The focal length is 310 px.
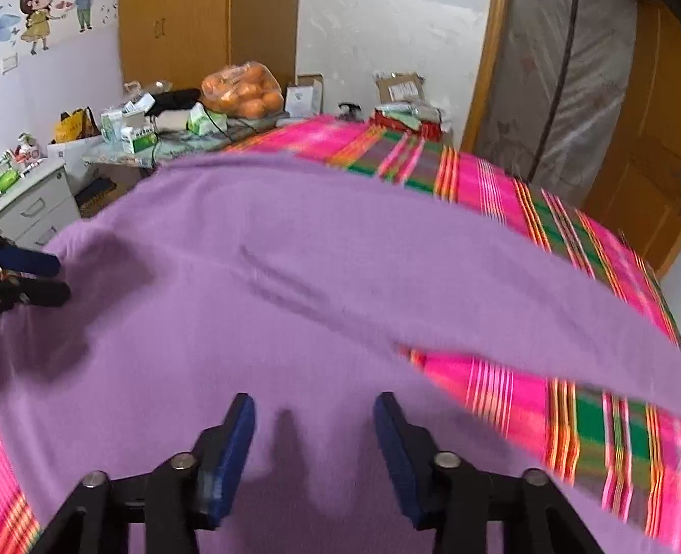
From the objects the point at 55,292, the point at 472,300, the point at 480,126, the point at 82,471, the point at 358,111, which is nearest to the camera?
the point at 82,471

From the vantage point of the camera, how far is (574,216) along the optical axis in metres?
0.427

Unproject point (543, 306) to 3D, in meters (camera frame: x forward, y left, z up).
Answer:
(0.232, -0.178, -0.019)

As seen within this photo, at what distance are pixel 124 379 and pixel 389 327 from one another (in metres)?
0.163

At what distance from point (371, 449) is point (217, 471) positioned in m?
0.092

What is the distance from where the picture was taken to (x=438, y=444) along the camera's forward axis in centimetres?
14.0

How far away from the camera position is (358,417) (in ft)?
0.486

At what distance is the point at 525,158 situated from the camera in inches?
60.34

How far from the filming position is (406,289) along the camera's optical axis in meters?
0.219

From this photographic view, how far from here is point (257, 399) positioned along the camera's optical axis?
5.89 inches

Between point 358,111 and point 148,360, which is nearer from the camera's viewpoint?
point 148,360

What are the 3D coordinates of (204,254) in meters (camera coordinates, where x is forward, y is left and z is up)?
(0.224, 0.103, 0.020)

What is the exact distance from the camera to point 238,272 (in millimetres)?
210

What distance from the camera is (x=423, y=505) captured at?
0.059 m

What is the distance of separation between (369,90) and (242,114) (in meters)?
0.806

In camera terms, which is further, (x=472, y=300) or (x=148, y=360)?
(x=472, y=300)

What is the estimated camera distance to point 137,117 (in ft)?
2.425

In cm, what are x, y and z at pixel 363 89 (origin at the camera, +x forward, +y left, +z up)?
(145.0, -14.0, 100.5)

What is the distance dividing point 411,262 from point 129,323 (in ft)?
0.698

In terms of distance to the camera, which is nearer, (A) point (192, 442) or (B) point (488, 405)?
(A) point (192, 442)

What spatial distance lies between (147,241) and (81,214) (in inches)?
56.12

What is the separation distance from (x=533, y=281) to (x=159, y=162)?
84.2 cm

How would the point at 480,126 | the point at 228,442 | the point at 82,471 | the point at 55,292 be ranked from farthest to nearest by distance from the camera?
1. the point at 480,126
2. the point at 55,292
3. the point at 82,471
4. the point at 228,442
